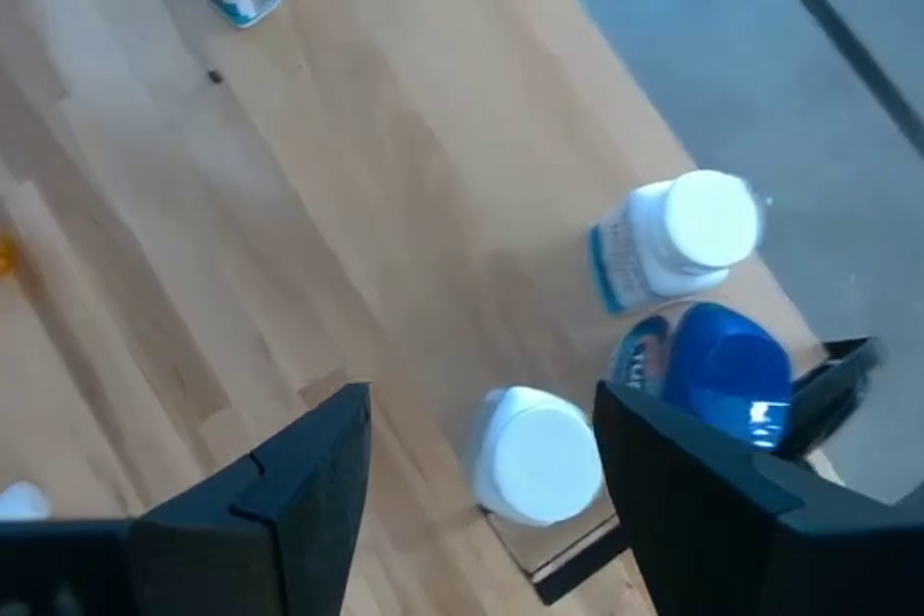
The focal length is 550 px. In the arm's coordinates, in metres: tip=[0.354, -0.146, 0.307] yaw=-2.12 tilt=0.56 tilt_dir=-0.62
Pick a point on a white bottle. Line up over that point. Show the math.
White bottle: at (680, 233)
Going straight down, the gripper lands at: (443, 415)
Error right in the picture ≈ 0.084 m
Error up in the picture ≈ 0.067 m
Picture right, in the arm's axes = (cos(yaw), sin(yaw)) = (cos(-2.12), sin(-2.12)) = (-0.522, -0.853)
Picture up, in the arm's axes = (-sin(yaw), cos(yaw)) = (0.853, -0.522)
Move = error right * picture right + error up * picture up = 0.084 * (-0.522, -0.853) + 0.067 * (0.853, -0.522) = (0.013, -0.107) m
Goal = tip + move = (0.354, -0.146) + (0.013, -0.107) = (0.367, -0.253) m
Distance to move = sqrt(0.013^2 + (-0.107)^2) = 0.108 m
Lined up already (within 0.02 m)? 0.108 >= 0.02, so no
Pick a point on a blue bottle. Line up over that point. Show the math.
Blue bottle: at (729, 368)
Going straight down, the gripper lands at: (443, 415)
Error right in the picture ≈ 0.097 m
Error up in the picture ≈ 0.016 m
Picture right, in the arm's axes = (cos(yaw), sin(yaw)) = (cos(-2.12), sin(-2.12)) = (-0.522, -0.853)
Picture up, in the arm's axes = (-sin(yaw), cos(yaw)) = (0.853, -0.522)
Move = error right * picture right + error up * picture up = 0.097 * (-0.522, -0.853) + 0.016 * (0.853, -0.522) = (-0.037, -0.091) m
Goal = tip + move = (0.354, -0.146) + (-0.037, -0.091) = (0.317, -0.237) m
Distance to move = sqrt((-0.037)^2 + (-0.091)^2) = 0.098 m
Lined up already (within 0.02 m)? 0.098 >= 0.02, so no
